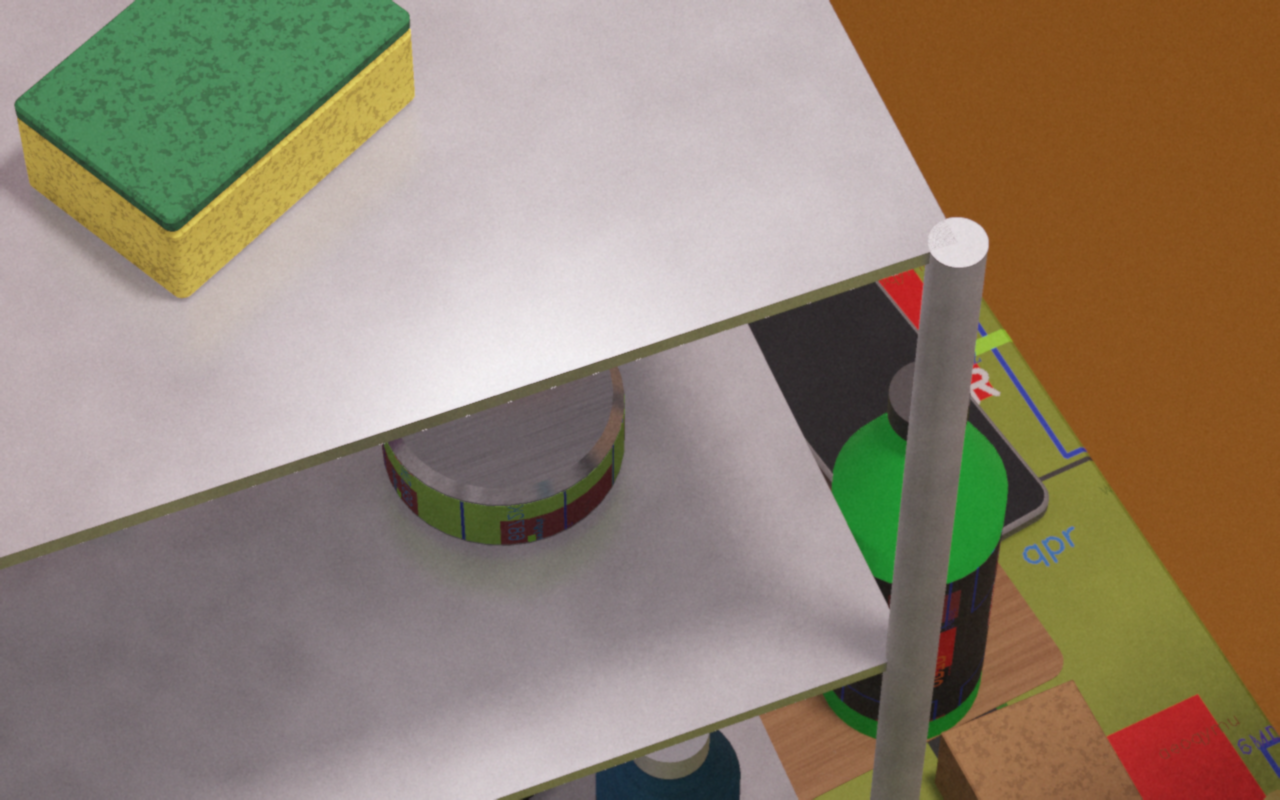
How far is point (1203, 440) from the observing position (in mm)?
2770

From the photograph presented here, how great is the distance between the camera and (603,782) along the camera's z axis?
1.606m

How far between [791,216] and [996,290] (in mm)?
1583

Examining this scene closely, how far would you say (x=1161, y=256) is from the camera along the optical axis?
2849mm

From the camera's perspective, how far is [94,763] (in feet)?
4.715

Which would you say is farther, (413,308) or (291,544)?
(291,544)

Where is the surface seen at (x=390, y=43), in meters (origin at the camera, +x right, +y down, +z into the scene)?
(-0.073, -0.104, 1.251)

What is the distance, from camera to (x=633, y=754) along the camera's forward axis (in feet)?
4.733

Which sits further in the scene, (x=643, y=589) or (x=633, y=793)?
(x=633, y=793)

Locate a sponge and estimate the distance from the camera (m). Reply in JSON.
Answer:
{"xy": [210, 121], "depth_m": 1.231}

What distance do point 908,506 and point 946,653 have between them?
1.010 ft

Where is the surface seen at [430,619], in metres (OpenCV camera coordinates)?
(-0.072, 0.075, 1.468)

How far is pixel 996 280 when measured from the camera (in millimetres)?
2838

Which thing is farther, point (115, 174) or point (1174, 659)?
point (1174, 659)

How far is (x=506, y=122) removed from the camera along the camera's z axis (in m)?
1.281

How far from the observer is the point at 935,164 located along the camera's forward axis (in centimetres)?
289.0

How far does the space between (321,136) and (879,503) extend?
0.410 metres

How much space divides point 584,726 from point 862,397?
15.50 inches
